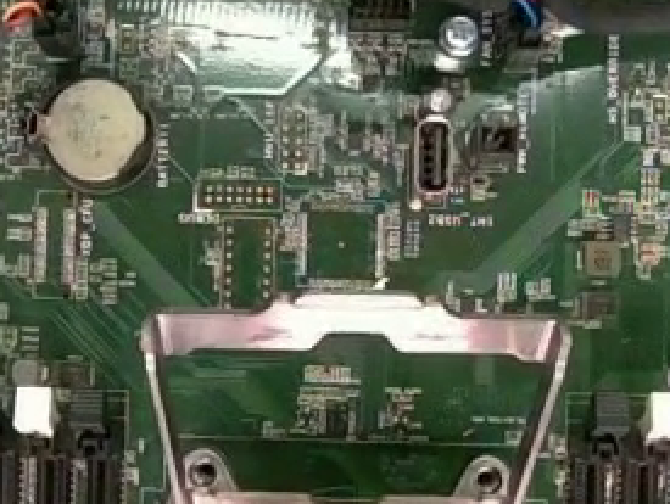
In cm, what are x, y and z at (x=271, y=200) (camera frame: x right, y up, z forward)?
(-1.3, 1.0, 19.3)

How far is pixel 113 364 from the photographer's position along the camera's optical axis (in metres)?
0.189

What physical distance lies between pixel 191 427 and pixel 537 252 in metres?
0.077

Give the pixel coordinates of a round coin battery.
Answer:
(91, 132)

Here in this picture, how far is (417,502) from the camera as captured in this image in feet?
0.579

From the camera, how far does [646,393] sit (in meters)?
0.189

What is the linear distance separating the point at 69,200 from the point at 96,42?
32 millimetres

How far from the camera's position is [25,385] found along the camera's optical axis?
0.187 meters

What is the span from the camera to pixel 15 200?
193 millimetres

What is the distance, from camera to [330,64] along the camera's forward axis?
19.6 centimetres

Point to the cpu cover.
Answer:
[352, 320]

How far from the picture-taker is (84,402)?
170 mm

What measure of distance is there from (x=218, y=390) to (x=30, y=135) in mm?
61

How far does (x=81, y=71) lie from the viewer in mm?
197

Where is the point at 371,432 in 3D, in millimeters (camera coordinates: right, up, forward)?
(7, -36, 188)

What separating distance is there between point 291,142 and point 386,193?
2.1 centimetres
